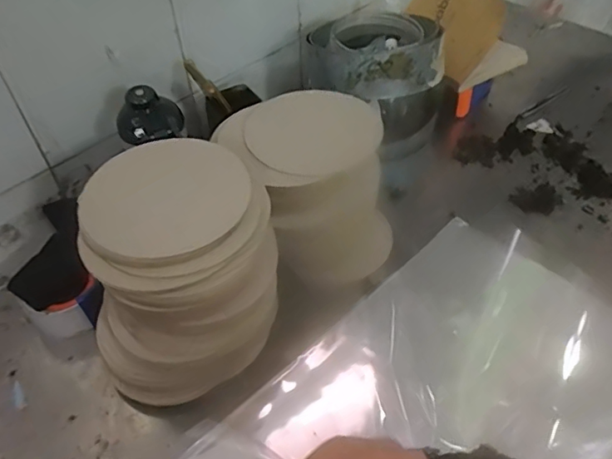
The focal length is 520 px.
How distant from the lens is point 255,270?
1.499ft

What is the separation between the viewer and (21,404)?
538 millimetres

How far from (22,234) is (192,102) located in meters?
0.265

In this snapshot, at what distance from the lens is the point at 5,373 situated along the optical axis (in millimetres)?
557

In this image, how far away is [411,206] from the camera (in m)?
0.739

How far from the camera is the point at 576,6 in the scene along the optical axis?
112.4cm

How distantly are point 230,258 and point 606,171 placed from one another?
0.588 m

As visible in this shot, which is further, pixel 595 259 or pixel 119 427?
pixel 595 259

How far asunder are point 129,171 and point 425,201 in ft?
1.379

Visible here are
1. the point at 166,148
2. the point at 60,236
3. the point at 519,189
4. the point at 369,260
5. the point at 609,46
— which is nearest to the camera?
the point at 166,148

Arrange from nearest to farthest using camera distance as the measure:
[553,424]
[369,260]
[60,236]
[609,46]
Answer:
[553,424] → [60,236] → [369,260] → [609,46]

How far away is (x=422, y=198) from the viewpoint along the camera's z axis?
0.739 m

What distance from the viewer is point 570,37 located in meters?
1.021

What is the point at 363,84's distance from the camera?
2.081 ft

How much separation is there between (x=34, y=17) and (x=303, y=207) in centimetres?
58.8

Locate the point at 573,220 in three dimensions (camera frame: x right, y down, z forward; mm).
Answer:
(355, -12, 684)

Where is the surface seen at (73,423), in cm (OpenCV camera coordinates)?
(-23.2, 19.4, 52.3)

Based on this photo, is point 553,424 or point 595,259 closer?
point 553,424

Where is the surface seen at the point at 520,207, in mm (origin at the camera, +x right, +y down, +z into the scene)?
(291, -30, 698)

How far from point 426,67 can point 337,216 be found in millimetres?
223

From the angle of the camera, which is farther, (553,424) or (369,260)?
(369,260)

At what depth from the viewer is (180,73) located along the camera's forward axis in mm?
643

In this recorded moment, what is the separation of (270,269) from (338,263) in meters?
0.154
